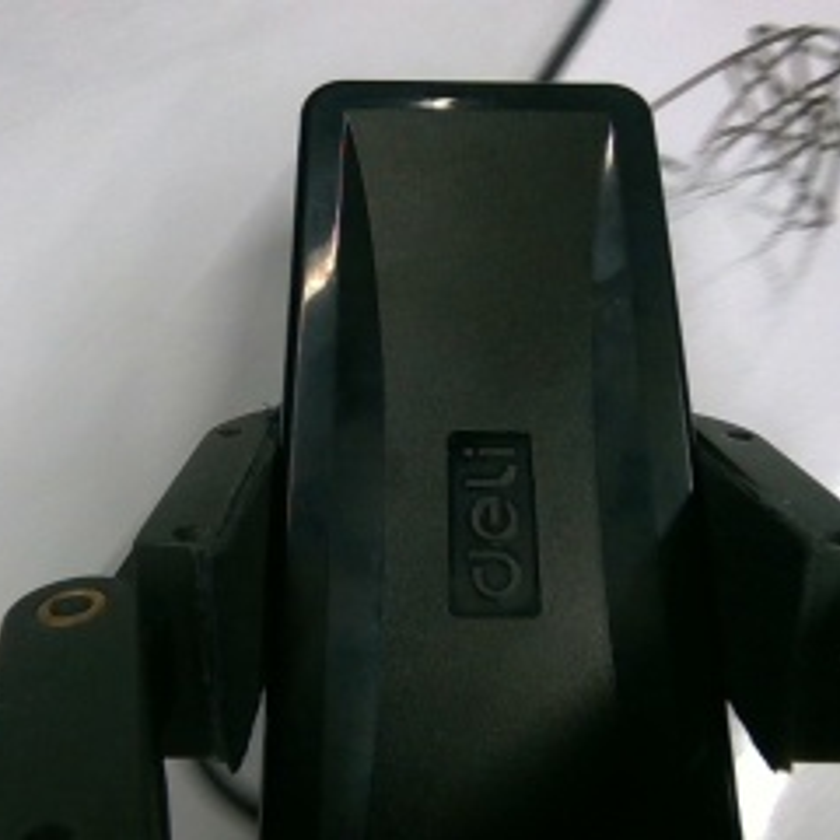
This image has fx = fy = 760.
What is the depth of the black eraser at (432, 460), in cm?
7.9
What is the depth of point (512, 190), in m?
0.089
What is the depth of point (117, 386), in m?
0.130
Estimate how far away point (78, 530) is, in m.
0.122
